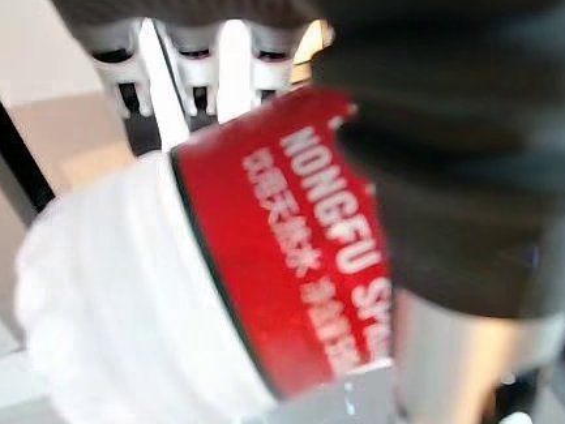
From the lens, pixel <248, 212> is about 3.2 inches away.
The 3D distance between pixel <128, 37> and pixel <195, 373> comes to 3.2 inches.
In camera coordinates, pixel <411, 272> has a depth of 2.6 inches.
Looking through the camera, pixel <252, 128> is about 3.5 inches away.
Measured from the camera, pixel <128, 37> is 4.0 inches away.
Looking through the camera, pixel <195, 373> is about 3.1 inches away.
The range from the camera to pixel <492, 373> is 2.6 inches.
